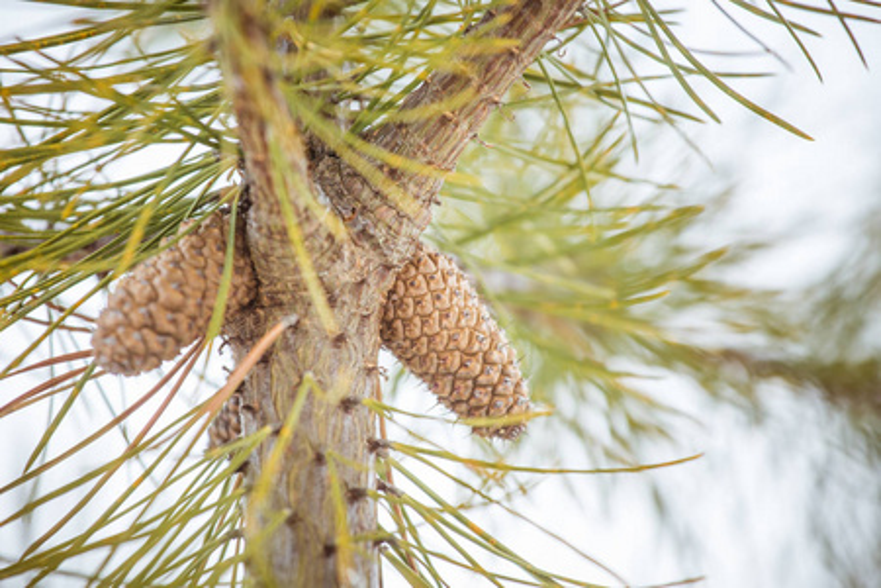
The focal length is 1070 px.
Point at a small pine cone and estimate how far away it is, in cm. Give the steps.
Location: (453, 343)
Edge pixels: (402, 269), (515, 436)
Apparent span = √((515 − 402)² + (436 − 269)²) = 202 px
True span ≈ 7.0 cm
Depth = focal length × true span ÷ apparent span = 1070 × 7.0 ÷ 202 = 37.1 cm
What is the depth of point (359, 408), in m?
0.344
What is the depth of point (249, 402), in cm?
34.8
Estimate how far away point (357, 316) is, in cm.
34.6
